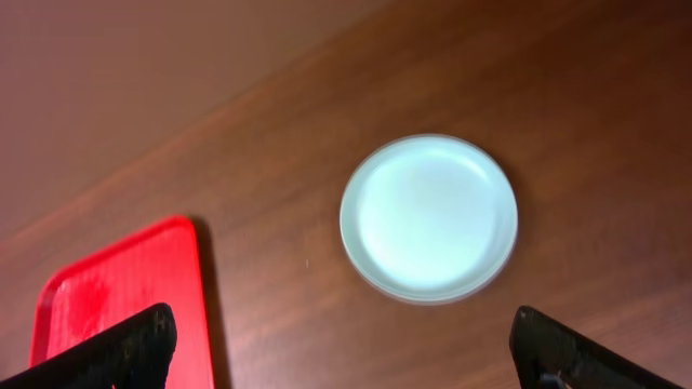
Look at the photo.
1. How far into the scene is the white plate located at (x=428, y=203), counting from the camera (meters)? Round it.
0.40 meters
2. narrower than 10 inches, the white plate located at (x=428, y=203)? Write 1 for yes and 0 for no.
1
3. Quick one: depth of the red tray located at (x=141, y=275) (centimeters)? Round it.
50 centimeters
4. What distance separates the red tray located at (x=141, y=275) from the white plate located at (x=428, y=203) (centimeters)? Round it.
41 centimeters
